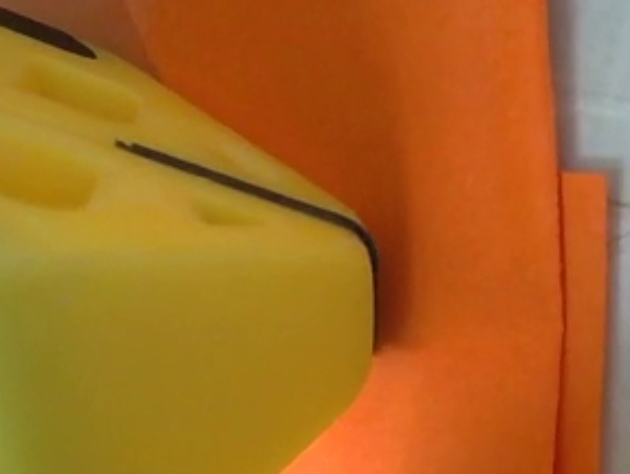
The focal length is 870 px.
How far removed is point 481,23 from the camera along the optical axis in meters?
0.066

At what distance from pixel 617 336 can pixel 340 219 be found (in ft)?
0.083

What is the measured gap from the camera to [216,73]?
86 millimetres

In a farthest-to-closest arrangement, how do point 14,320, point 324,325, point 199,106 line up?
point 199,106 > point 324,325 > point 14,320

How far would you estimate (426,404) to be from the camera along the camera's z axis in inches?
3.02

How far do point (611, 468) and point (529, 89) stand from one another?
0.031 m

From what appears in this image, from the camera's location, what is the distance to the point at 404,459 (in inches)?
3.15

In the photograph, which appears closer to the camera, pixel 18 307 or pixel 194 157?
pixel 18 307

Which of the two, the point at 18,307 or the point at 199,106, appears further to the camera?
the point at 199,106

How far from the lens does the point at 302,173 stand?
8.1cm

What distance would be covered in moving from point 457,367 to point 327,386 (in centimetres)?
1.2

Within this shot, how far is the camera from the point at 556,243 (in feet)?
0.215

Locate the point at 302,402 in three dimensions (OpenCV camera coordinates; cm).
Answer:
(-0.1, 1.3, 6.9)

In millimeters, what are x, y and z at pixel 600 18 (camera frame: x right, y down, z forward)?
(20, -15, 61)

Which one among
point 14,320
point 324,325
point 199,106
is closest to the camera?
point 14,320

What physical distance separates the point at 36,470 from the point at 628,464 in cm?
4.5

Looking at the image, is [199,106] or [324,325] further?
[199,106]

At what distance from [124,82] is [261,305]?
3.4cm

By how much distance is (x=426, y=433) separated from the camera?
78mm

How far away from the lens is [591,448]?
6.8 cm

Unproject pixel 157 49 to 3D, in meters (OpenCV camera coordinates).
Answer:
(-0.016, -0.018, 0.091)

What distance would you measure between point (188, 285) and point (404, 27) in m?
0.029

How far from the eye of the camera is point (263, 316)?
6.2 cm
